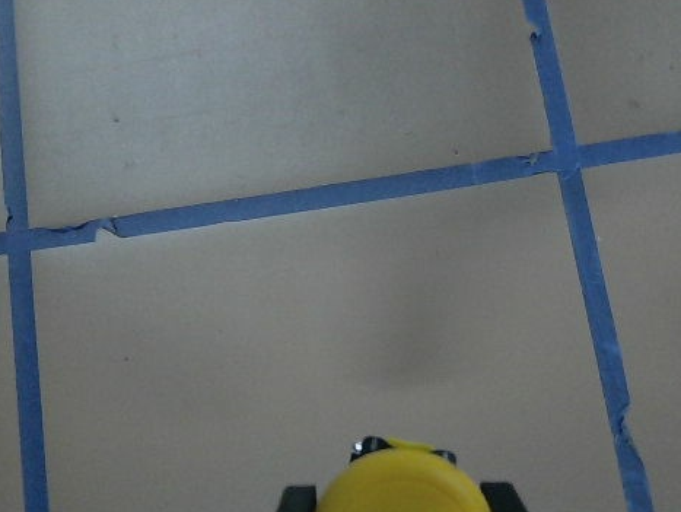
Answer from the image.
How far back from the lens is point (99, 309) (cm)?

Estimated at 29.3 cm.

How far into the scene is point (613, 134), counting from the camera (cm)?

Estimated at 29.0 cm.

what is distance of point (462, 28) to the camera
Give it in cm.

Point (462, 28) sits about 30.5 cm away.

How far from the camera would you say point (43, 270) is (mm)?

Roughly 298 mm.

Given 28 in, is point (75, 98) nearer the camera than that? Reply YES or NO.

YES

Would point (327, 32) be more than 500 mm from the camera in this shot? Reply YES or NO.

NO

